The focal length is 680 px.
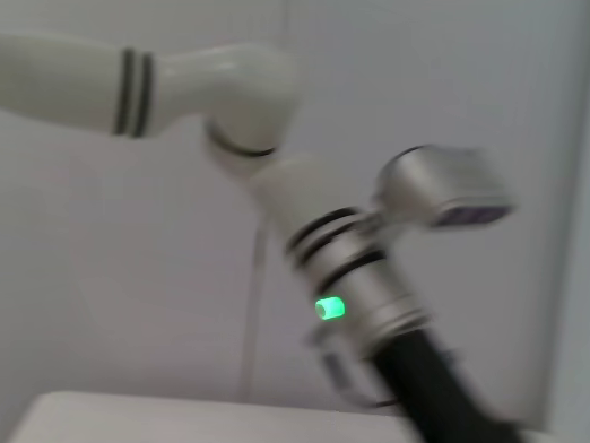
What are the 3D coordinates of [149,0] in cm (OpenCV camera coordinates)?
(-14.4, -21.9, 68.6)

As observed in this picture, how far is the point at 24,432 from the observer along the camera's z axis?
608mm

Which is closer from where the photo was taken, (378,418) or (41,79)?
(41,79)

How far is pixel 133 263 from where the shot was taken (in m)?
0.718

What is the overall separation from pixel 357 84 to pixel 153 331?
342mm

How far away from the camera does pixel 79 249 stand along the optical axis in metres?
0.707

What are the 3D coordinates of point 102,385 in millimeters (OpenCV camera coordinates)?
(-204, 175, 726)

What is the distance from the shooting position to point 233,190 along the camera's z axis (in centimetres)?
72.5

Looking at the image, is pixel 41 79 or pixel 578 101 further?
pixel 578 101

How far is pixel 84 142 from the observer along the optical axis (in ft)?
2.275

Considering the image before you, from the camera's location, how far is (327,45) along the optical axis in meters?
0.721

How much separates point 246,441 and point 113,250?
0.242 meters

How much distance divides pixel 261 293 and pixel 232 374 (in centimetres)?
9.6

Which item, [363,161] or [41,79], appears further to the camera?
[363,161]

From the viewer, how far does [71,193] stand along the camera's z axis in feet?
2.293

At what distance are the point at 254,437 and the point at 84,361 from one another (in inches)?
8.37

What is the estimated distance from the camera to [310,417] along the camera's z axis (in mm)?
705

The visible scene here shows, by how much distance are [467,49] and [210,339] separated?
42.0cm

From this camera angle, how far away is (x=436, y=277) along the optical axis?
30.27 inches

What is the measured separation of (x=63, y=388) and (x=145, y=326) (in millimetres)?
105

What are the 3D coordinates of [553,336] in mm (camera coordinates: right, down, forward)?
(292, 130, 778)
